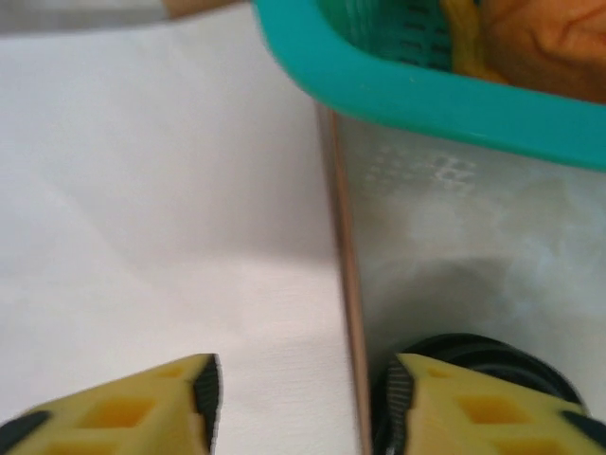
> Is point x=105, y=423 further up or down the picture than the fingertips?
Down.
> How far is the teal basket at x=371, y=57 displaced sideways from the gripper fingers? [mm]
Right by 14 mm.
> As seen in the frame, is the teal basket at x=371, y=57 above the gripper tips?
Yes.
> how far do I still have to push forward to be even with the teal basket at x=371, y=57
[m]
Roughly 0.019 m.
